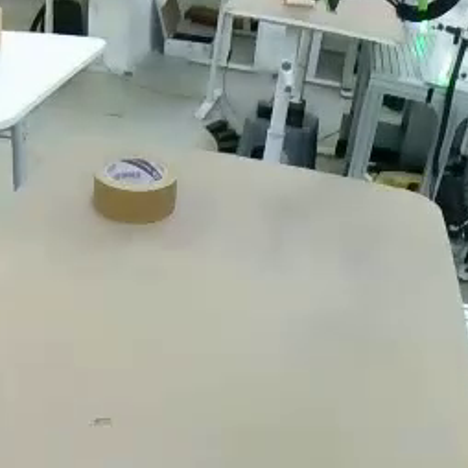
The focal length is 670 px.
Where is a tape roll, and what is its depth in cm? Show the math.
Location: (133, 188)
Endpoints: (94, 190), (175, 190)
Size in the image = 175 − 94 = 81 px
True size ≈ 10.4 cm
Distance from the camera = focal length × true size ÷ size in the image = 670 × 10.4 ÷ 81 = 86.0 cm
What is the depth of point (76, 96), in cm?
370.4
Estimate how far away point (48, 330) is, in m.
0.659
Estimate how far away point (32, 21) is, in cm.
401.8
